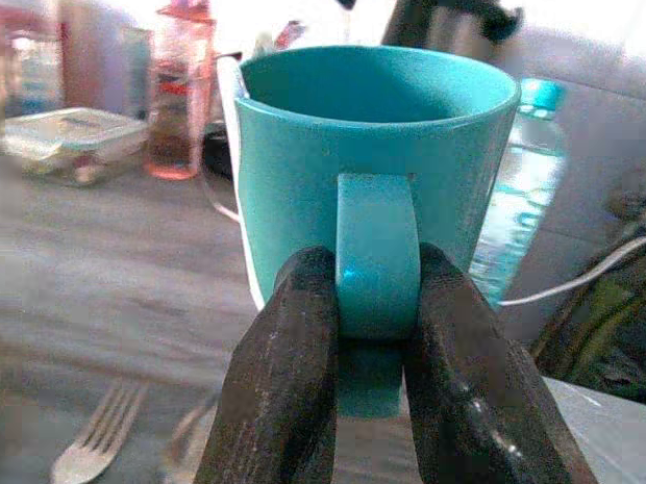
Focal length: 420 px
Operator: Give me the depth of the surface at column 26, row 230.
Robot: 15.2 inches from the camera.
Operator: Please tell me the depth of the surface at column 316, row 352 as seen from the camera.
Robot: Approximately 2.4 inches.
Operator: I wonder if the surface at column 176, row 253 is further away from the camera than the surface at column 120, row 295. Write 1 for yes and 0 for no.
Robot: 1
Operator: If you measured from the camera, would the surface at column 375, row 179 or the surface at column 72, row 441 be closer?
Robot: Looks like the surface at column 375, row 179.
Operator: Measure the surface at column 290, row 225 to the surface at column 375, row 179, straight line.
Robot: Close to 1.1 inches.
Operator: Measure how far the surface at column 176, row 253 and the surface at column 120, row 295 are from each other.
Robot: ~3.2 inches
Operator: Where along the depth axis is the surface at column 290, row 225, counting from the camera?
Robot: Roughly 4.2 inches.
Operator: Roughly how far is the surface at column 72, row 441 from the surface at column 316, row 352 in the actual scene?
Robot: Roughly 8.8 inches.
